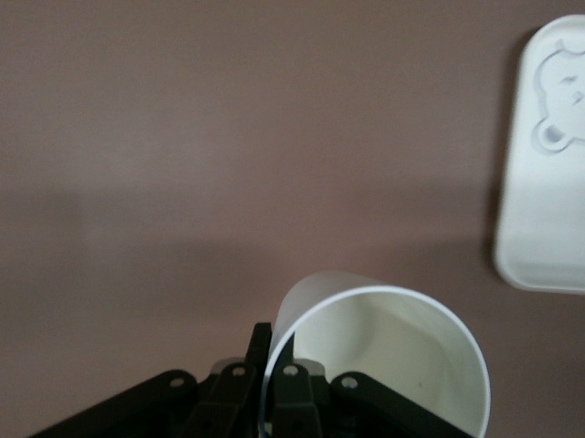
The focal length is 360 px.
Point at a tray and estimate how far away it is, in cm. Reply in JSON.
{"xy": [548, 202], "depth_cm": 30.0}
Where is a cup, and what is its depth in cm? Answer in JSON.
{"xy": [383, 355], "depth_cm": 18.6}
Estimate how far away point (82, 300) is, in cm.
34.9
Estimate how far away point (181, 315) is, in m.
0.343
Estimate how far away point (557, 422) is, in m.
0.330
